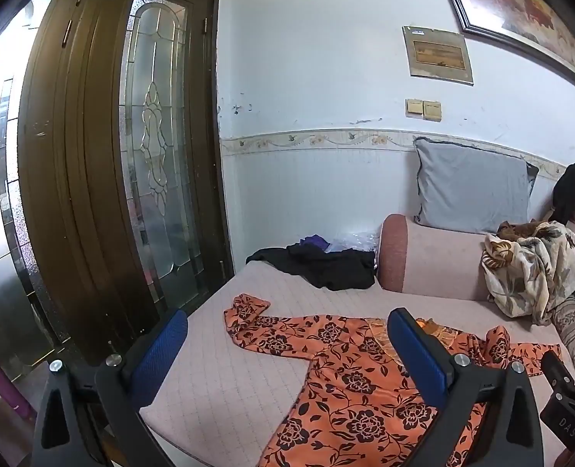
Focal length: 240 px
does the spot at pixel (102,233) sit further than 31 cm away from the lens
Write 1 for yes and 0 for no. 1
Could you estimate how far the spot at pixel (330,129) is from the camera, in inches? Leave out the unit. 41
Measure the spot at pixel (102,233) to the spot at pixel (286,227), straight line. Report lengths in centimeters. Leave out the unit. 92
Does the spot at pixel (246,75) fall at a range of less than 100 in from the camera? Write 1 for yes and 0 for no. 1
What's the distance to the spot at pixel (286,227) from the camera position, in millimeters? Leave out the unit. 1307
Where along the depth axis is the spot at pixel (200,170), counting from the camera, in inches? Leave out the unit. 44
